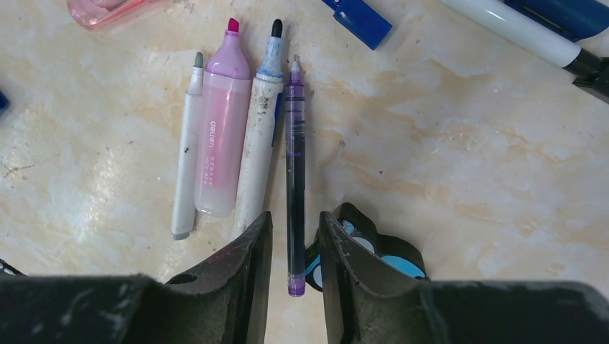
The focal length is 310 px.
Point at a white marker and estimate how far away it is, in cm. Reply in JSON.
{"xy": [261, 143], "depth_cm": 15.5}
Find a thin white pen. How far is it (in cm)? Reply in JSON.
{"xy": [188, 143], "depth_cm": 16.5}
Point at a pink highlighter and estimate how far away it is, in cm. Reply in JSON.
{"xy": [218, 137], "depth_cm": 15.8}
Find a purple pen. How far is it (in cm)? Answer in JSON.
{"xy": [294, 129], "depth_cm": 15.4}
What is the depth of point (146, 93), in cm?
17.2
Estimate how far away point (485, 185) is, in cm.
15.4
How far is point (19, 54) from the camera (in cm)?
17.9
